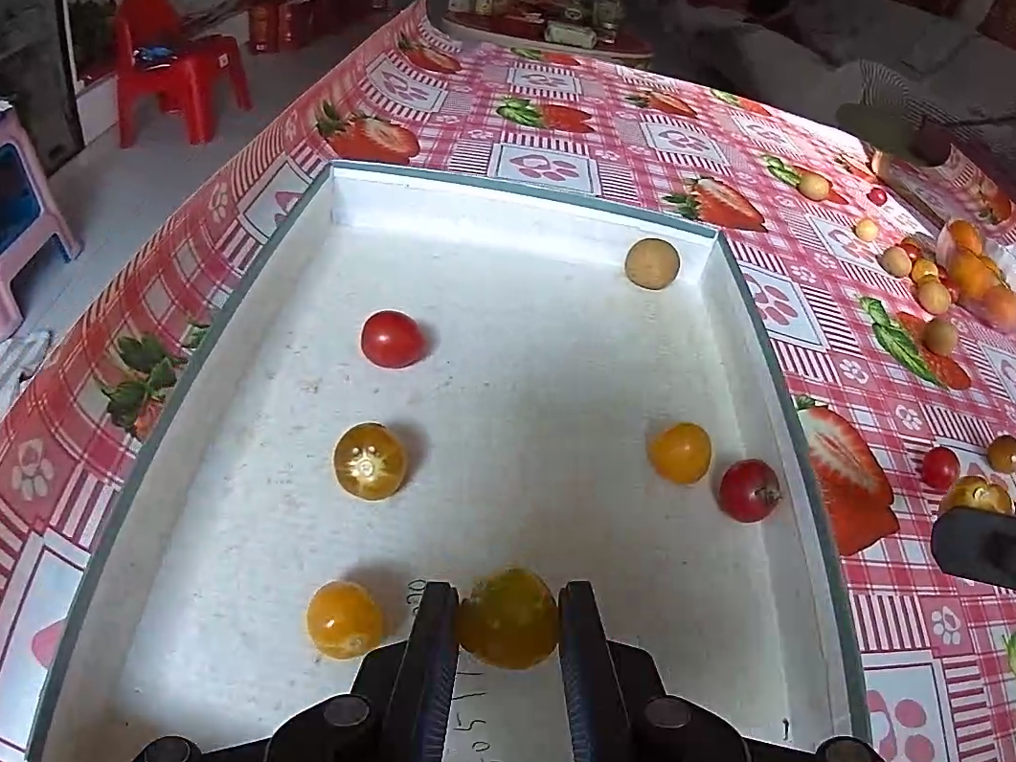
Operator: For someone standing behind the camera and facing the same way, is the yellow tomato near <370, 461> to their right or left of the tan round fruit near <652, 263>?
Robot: left
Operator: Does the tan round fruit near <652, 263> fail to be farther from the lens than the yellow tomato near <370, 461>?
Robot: no
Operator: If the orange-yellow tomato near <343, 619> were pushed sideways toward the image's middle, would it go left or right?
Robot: right
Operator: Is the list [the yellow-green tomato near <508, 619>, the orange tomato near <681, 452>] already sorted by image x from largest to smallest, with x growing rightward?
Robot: no
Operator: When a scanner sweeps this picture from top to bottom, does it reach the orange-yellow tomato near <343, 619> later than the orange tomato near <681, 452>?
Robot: yes
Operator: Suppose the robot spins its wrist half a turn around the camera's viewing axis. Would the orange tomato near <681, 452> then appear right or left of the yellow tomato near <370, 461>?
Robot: left
